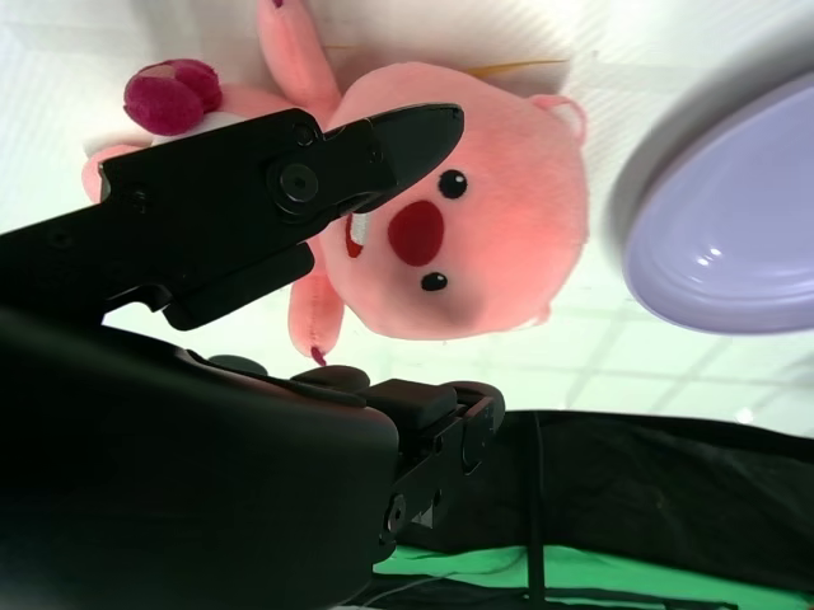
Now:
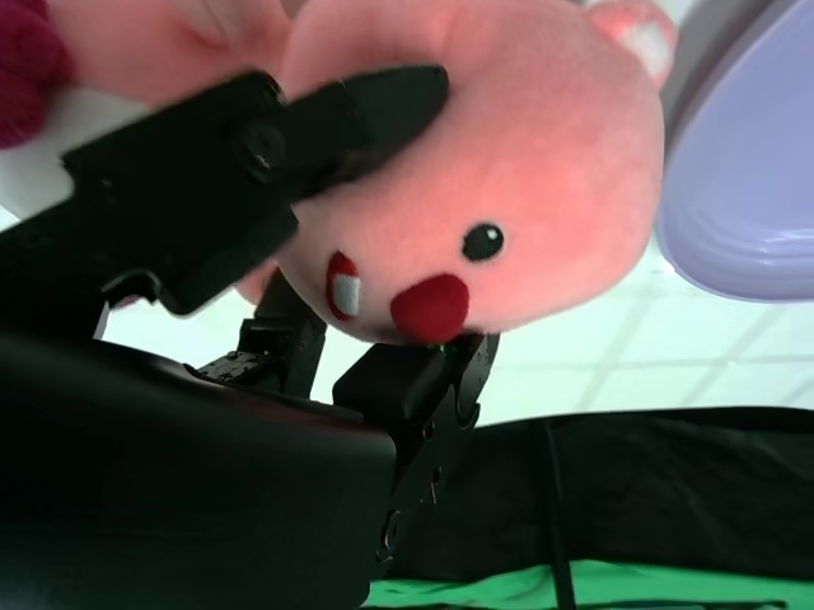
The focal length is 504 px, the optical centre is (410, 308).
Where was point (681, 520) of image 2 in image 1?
[649, 520]
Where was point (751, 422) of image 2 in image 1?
[724, 440]
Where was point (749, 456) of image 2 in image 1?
[719, 470]
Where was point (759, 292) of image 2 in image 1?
[709, 325]
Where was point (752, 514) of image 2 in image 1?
[714, 521]
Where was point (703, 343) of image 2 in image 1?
[669, 361]
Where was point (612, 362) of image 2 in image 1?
[592, 369]
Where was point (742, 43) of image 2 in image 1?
[686, 152]
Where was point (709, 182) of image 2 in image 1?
[668, 238]
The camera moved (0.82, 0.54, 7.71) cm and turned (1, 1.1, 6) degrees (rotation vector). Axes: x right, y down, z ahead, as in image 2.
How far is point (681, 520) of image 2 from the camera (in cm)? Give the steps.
Match in image 1: (649, 520)
Lens distortion: small
With the camera's turn undone = (649, 520) rotated by (-1, -1.1, -6) degrees = (660, 503)
Disparity in x = 660 − 681 = -21 px
Pixels from centre = 660 − 410 = 250 px
Depth = (focal length × move right − pixels from centre × move ahead) ÷ disparity = (504 × 0.82 − 250 × 7.71) ÷ (-21) = (413.28 − 1927.5) ÷ (-21) = -1514.22 ÷ (-21) = 72.1 cm
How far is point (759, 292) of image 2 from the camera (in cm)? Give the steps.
Match in image 1: (709, 325)
Lens distortion: small
With the camera's turn undone = (709, 325) rotated by (-1, -1.1, -6) degrees = (697, 303)
Disparity in x = 697 − 759 = -62 px
Pixels from centre = 697 − 410 = 287 px
Depth = (focal length × move right − pixels from centre × move ahead) ÷ disparity = (504 × 0.82 − 287 × 7.71) ÷ (-62) = (413.28 − 2212.77) ÷ (-62) = -1799.49 ÷ (-62) = 29.0 cm
